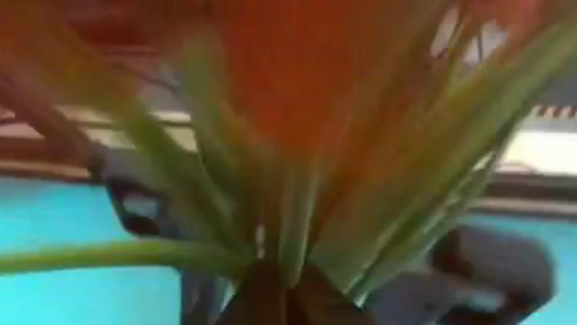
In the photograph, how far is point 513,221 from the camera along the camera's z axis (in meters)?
0.45

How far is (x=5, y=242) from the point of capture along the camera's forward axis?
0.40m

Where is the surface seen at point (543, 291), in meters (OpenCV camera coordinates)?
(0.093, 0.048, 0.185)

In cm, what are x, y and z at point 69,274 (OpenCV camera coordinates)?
(-18.0, 9.2, 37.8)

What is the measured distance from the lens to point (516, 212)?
455 mm

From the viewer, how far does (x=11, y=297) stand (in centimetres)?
35.9

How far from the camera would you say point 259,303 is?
8.0cm

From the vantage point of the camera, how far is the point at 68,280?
14.67 inches

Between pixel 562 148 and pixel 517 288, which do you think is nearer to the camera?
pixel 517 288

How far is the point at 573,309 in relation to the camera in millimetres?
379

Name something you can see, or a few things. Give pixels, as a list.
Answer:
- thin green stem [196,253]

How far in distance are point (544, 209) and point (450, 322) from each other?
0.32 metres

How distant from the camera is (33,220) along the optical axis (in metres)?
0.42

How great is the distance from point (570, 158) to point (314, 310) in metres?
0.53
